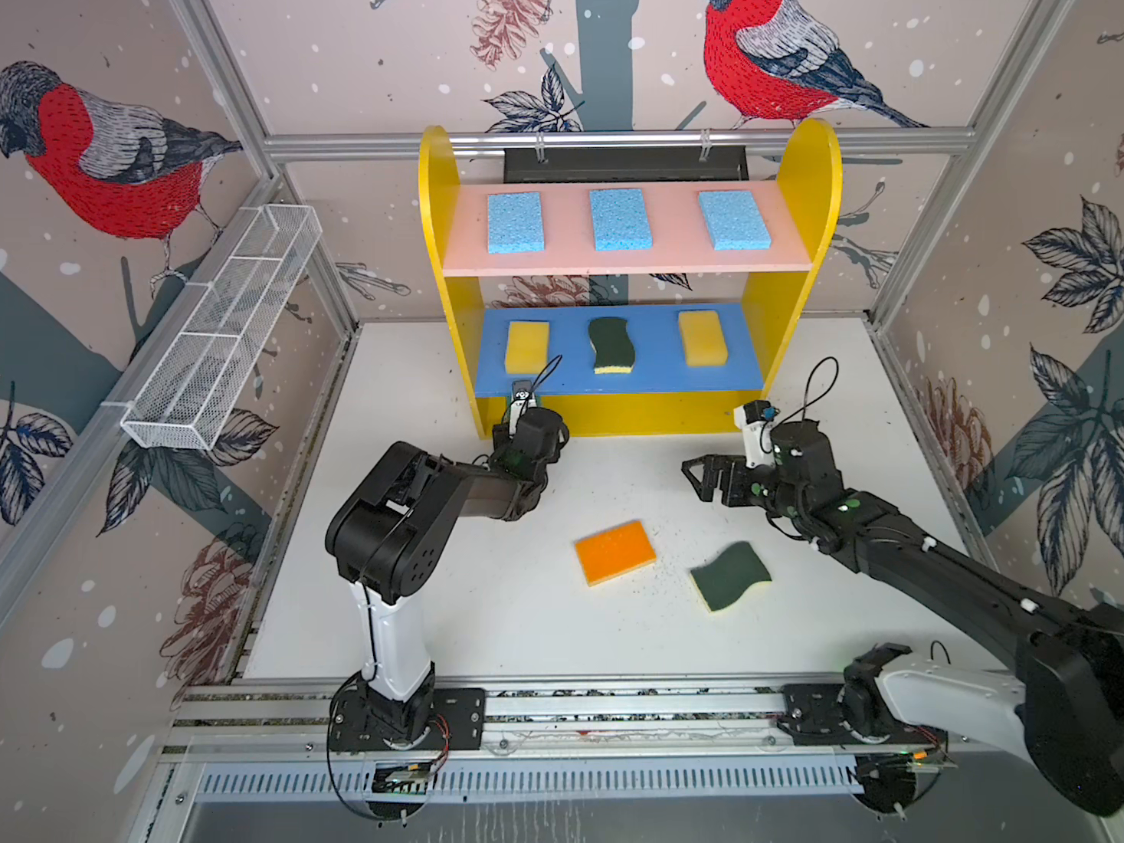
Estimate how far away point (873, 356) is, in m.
1.17
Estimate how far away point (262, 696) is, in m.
0.78
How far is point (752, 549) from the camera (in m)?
0.88
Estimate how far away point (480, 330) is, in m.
0.99
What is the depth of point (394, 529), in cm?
51.5
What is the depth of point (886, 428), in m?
1.06
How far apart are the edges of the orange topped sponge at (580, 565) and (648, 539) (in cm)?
11.7
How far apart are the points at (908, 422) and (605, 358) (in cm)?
61.2
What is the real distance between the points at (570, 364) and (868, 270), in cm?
70.2
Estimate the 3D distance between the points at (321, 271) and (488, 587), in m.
0.72
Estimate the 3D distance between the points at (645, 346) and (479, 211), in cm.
36.2
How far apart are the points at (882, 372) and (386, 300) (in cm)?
106.3
